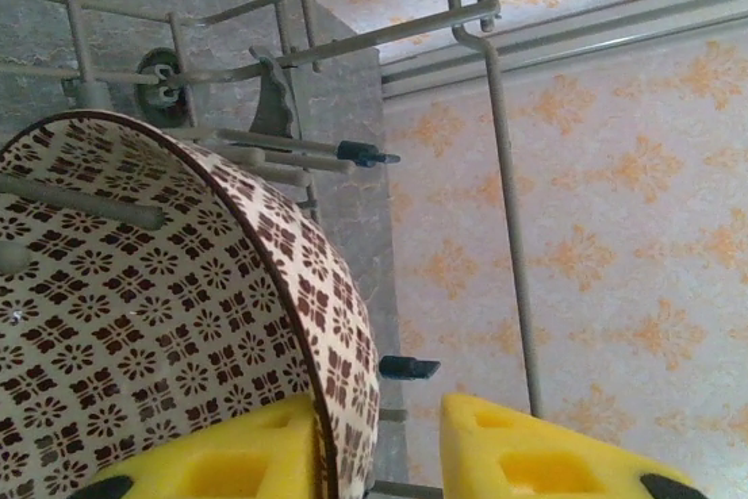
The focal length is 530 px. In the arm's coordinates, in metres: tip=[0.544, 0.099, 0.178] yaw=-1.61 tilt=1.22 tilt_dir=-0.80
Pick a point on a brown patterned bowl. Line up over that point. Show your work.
Brown patterned bowl: at (137, 338)
Going straight down, the gripper lands at: (361, 418)
Gap right in the image ≈ 0.018 m (measured parallel to the ground, though from here the point appears left of the landing spot)
Gap up in the image ≈ 0.018 m
Image right, in the arm's axes = (cos(yaw), sin(yaw)) = (cos(-1.61), sin(-1.61)) = (-0.039, -0.999)
Image up, in the arm's axes = (-sin(yaw), cos(yaw)) = (0.999, -0.039)
Move = gap right · image right + gap up · image up = 0.018 · (-0.039, -0.999) + 0.018 · (0.999, -0.039) = (0.017, -0.019) m
New position = tip + move = (0.544, 0.099) + (0.017, -0.019) = (0.561, 0.080) m
Length of the move = √(0.017² + (-0.019)²) = 0.025 m
Lined up to begin with (within 0.02 m)? 0.025 ≥ 0.02, so no
